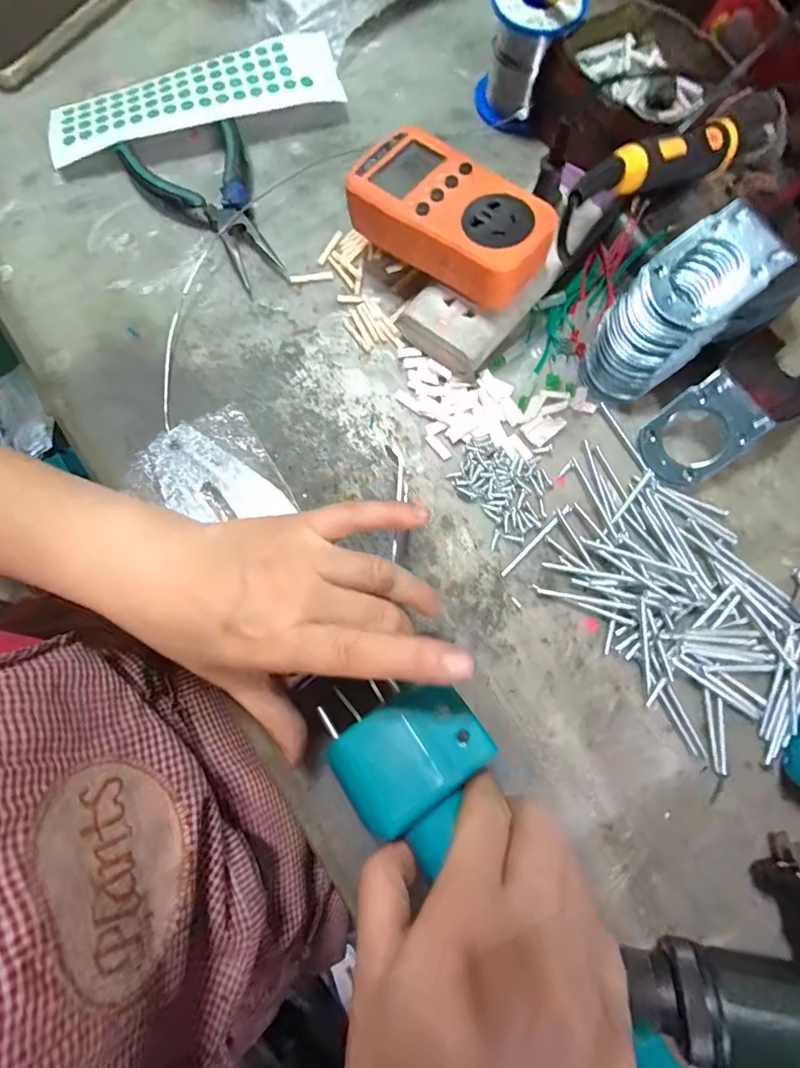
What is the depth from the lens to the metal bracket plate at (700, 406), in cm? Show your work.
Opposite edges: (653, 474), (748, 393)
Actual span across the view ~ 7.9 cm
Span in pixels = sqrt((748 - 653)**2 + (474 - 393)**2) = 125 px
Focal length ~ 450 px
Depth = focal length * actual span / span in pixels = 450 * 7.9 / 125 = 28.4 cm
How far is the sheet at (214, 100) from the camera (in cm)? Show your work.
Opposite edges: (48, 134), (337, 66)
Actual span across the view ~ 22.8 cm
Span in pixels = sqrt((337 - 48)**2 + (134 - 66)**2) = 297 px
Depth = focal length * actual span / span in pixels = 450 * 22.8 / 297 = 34.5 cm
